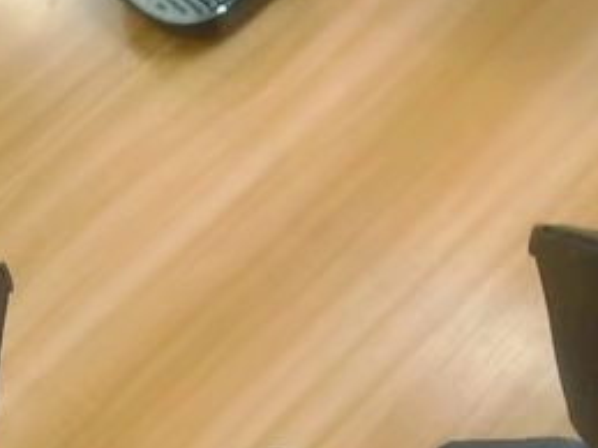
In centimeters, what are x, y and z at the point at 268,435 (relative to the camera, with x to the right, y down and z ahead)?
(-1.4, 9.5, 30.0)

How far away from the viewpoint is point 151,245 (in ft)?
1.11

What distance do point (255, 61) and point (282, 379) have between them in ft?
0.58

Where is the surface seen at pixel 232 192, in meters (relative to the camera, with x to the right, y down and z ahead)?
(-0.034, -0.015, 0.352)

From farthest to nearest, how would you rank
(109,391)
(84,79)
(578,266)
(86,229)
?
1. (84,79)
2. (86,229)
3. (109,391)
4. (578,266)

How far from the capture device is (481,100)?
376 millimetres

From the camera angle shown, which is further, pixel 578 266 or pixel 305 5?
pixel 305 5

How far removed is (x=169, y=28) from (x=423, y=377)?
0.23 meters

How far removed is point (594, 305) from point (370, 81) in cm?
28.9

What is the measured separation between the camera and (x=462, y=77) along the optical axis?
1.253 ft

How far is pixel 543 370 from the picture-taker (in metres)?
0.31

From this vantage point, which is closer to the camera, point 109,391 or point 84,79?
point 109,391

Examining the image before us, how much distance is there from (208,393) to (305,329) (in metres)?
0.06

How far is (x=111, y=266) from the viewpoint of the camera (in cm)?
33.5

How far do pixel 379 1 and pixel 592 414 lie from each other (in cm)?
33.7

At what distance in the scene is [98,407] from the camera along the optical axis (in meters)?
0.30

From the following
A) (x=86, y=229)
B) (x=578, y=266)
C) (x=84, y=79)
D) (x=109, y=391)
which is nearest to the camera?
(x=578, y=266)

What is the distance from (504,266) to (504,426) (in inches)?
3.05

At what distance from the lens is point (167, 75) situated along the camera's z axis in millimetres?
383

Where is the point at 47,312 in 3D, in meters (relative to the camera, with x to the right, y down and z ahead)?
(-0.121, 0.043, 0.324)

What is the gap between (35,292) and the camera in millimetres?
329

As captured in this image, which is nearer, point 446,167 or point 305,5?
point 446,167

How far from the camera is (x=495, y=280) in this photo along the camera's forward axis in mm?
332
